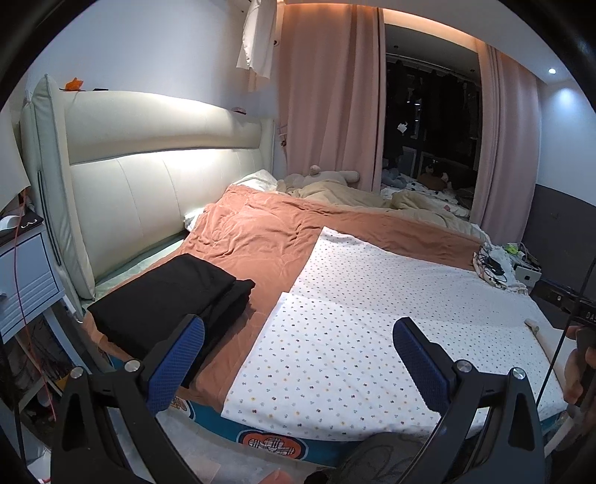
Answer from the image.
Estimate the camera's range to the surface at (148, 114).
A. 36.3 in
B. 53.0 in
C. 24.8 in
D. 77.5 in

C

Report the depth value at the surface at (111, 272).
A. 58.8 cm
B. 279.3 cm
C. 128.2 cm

A

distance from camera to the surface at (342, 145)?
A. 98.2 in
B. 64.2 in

B

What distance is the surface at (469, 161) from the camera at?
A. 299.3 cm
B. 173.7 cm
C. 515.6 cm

B

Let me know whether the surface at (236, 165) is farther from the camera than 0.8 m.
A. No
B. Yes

B

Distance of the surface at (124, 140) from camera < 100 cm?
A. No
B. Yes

B

